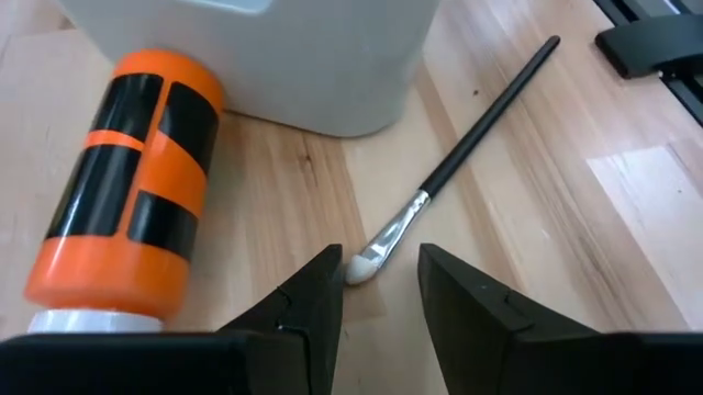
Input: sideways and vertical correction to aim the gripper at the orange bottle at (121, 198)?
Options: right by 6.6 cm, down by 2.7 cm | left by 6.6 cm, up by 2.7 cm | right by 6.6 cm, up by 2.7 cm | left by 6.6 cm, down by 2.7 cm
Output: left by 6.6 cm, up by 2.7 cm
Input: Vertical offset of the brush at (461, 159) w.r.t. gripper axis, end-effector frame.
Options: up by 2.6 cm | down by 2.6 cm
Output: up by 2.6 cm
Input: My fingers vs the brush at (461, 159): how far apart, left to right?
Options: right by 2.9 cm | left by 2.9 cm
Output: right by 2.9 cm
Input: How far must the end effector move forward until its tips are level with the brush at (461, 159)?
Options: 2.9 cm | 4.3 cm
Output: 2.9 cm
Input: What's the range from the camera to the orange bottle at (121, 198)?
Options: 8.5 cm | 5.5 cm
Output: 8.5 cm
